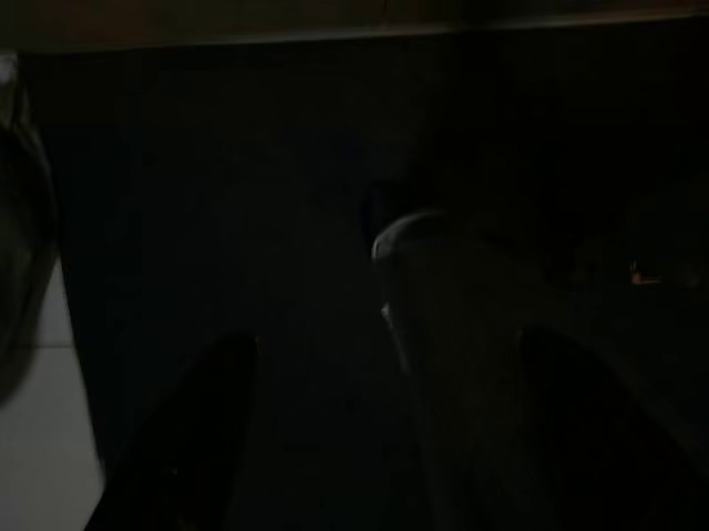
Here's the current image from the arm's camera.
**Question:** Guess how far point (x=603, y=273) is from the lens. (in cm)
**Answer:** approx. 62.2 centimetres

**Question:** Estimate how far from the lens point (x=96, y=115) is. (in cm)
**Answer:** approx. 61.2 centimetres

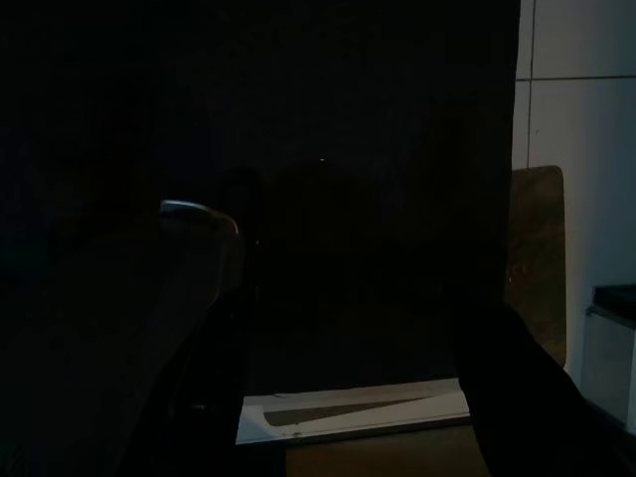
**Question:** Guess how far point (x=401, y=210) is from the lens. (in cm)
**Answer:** approx. 68.2 centimetres

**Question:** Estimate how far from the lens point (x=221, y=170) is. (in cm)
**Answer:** approx. 62.0 centimetres

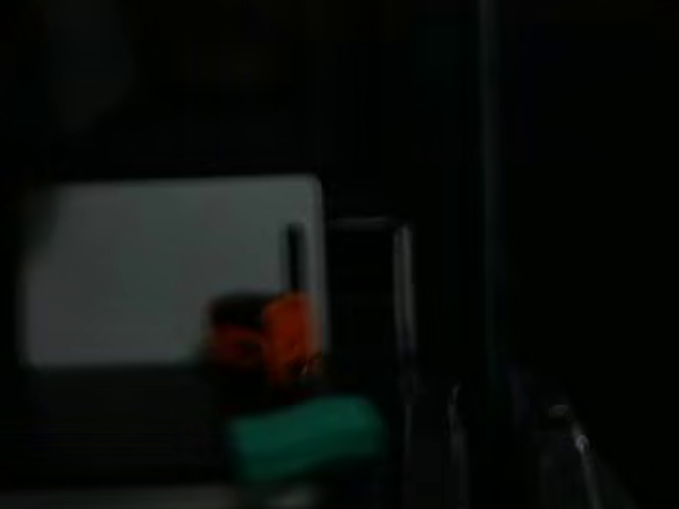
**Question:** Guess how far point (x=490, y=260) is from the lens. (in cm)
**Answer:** approx. 10.4 centimetres

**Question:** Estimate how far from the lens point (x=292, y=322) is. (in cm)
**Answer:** approx. 63.0 centimetres

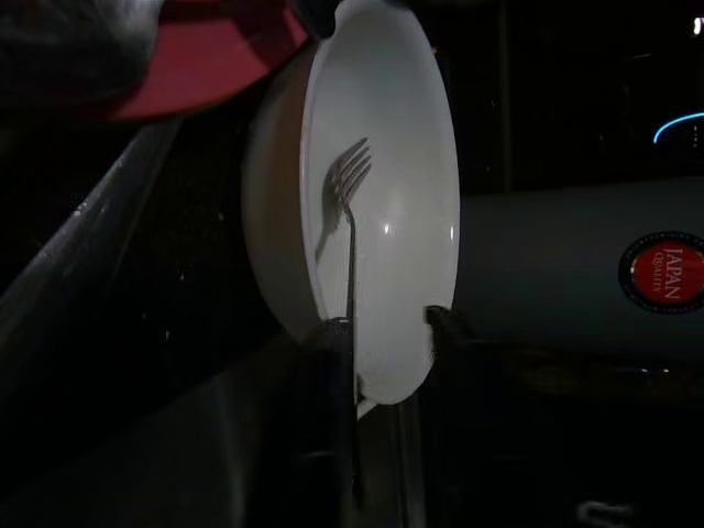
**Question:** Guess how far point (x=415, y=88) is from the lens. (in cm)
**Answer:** approx. 22.0 centimetres

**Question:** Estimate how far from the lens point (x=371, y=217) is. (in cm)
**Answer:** approx. 24.6 centimetres

